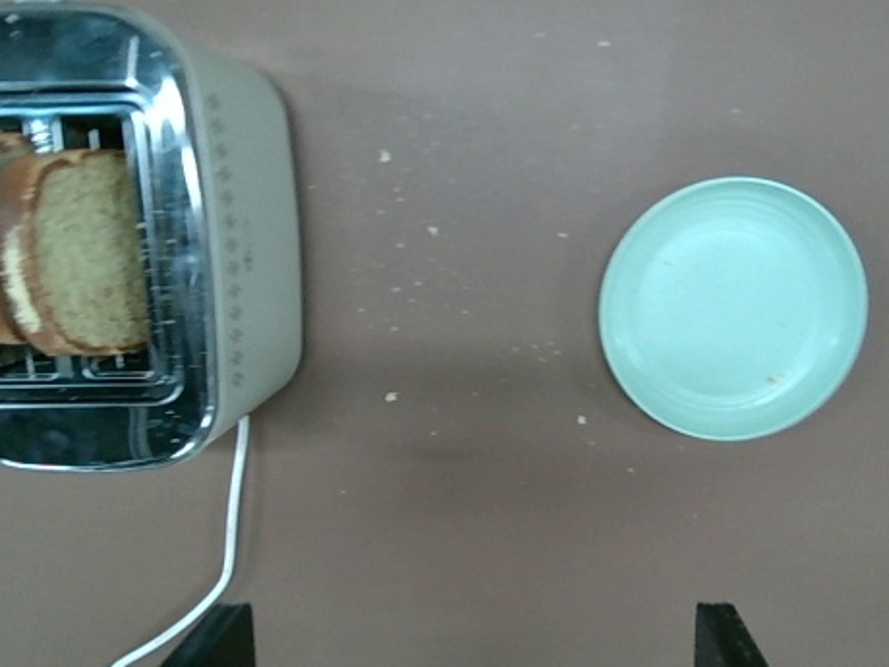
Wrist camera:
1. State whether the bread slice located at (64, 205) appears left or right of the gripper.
Left
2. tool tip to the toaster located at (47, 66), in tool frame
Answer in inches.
9.0 in to the left / 7.0 in up / 8.8 in forward
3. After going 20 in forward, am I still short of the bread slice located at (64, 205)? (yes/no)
No
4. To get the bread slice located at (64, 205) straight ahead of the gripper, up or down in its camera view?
Up
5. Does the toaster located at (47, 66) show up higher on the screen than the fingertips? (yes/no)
Yes
